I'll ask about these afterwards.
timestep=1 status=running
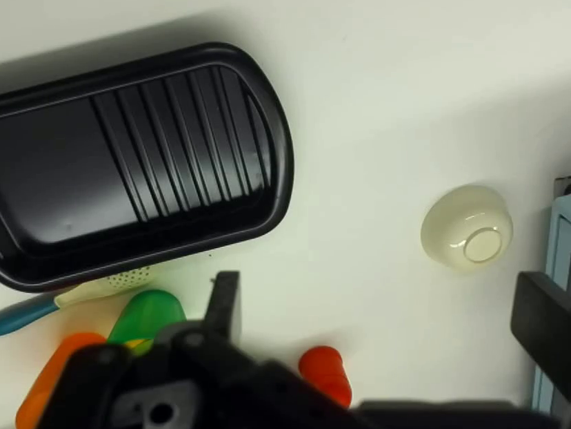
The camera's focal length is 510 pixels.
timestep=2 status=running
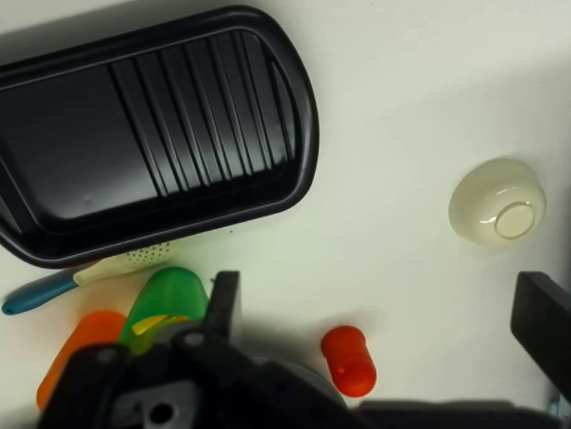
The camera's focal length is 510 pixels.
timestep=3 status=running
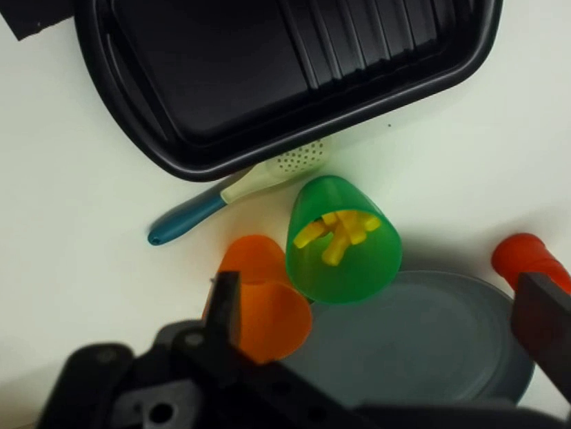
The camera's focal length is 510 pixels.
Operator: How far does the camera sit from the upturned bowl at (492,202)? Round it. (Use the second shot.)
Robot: 16 in
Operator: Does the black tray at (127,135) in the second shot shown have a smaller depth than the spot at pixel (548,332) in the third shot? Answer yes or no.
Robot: no
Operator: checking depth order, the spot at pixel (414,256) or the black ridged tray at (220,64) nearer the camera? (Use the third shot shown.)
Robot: the black ridged tray at (220,64)
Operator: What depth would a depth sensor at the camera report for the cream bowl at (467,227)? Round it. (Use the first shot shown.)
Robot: 17 in
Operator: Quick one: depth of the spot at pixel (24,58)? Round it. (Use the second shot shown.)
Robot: 14 in
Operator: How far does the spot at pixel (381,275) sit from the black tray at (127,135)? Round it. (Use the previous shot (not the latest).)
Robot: 10 in
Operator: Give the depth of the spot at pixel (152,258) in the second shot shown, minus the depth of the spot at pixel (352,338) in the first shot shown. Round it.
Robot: -4 in
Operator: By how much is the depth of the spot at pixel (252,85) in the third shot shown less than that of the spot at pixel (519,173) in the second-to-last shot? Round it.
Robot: 3 in
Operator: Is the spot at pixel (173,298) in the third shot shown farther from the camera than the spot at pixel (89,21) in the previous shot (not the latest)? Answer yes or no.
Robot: yes
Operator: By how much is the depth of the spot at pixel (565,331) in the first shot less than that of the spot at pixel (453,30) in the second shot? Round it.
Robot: 10 in
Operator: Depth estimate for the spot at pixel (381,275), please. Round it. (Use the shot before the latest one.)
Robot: 19 in
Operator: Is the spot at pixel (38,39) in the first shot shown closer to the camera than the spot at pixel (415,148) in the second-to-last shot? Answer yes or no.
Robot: yes
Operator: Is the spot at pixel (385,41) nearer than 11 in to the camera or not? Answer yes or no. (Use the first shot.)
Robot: no
